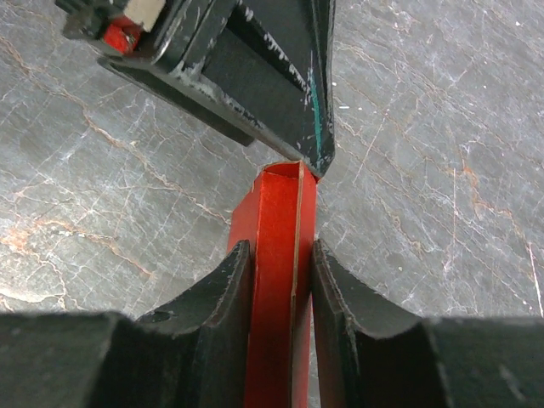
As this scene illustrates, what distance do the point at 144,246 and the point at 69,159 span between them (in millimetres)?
63

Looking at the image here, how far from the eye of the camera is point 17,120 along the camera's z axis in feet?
0.662

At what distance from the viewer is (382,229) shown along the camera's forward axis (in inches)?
9.95

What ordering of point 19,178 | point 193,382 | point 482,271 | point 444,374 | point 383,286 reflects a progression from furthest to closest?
point 482,271 → point 383,286 → point 19,178 → point 193,382 → point 444,374

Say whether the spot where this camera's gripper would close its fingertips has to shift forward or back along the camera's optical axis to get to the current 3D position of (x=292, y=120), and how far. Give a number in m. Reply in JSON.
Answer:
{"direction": "back", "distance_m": 0.022}

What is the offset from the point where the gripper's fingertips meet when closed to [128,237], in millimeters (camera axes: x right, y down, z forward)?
(-83, 1, 56)

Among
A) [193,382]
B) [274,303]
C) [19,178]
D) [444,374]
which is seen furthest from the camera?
[19,178]

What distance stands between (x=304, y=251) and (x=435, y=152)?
19.2 cm

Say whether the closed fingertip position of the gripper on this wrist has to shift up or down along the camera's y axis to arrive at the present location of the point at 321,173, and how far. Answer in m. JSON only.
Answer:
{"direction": "up", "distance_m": 0.029}

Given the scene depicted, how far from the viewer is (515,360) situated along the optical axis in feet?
0.100

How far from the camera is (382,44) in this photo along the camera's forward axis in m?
0.291

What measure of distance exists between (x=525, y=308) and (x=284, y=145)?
0.859 feet

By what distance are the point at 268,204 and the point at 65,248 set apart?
12.0cm

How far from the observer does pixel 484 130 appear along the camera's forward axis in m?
0.303

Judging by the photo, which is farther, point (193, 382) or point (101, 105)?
point (101, 105)

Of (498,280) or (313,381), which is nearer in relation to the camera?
(313,381)

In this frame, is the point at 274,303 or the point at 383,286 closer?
the point at 274,303

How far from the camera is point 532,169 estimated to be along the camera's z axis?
0.310 metres

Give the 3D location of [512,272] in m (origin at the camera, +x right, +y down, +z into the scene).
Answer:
(0.188, 0.054, 0.278)

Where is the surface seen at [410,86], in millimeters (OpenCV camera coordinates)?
(111, -94, 289)

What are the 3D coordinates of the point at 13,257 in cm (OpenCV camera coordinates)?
(-13.0, 2.7, 18.7)

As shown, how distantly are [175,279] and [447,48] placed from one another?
0.957ft

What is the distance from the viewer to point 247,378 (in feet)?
0.406

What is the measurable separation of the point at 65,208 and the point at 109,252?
3.3 centimetres

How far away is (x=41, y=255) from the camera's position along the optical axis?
191mm

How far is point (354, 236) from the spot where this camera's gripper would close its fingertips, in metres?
0.109

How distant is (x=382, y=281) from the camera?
24.4cm
